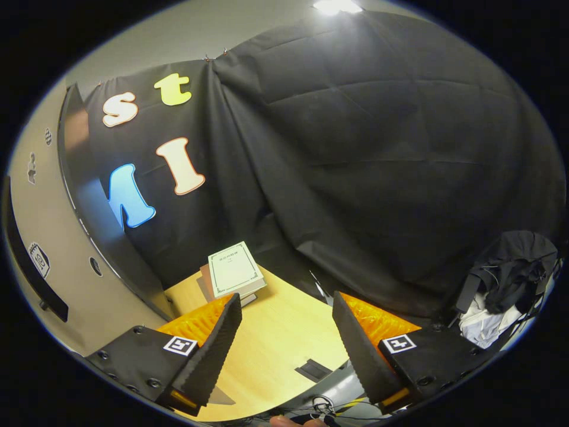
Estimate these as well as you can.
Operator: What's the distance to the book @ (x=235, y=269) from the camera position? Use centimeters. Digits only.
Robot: 62.3
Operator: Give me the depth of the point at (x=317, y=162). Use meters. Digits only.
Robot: 0.751
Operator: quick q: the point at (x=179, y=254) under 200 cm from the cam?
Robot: yes
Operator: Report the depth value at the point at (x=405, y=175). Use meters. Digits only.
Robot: 0.564
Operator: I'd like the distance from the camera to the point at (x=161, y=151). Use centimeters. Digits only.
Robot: 73.4
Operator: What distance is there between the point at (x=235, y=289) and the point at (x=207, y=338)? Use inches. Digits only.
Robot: 20.5
